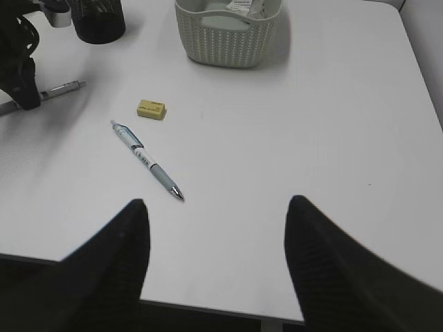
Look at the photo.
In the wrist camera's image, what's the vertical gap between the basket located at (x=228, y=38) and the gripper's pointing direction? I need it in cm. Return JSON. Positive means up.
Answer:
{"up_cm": 2.4}
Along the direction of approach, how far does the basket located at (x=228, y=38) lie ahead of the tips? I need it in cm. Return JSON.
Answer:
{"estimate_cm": 38.4}
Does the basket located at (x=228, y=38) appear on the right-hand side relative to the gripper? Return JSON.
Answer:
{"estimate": true}
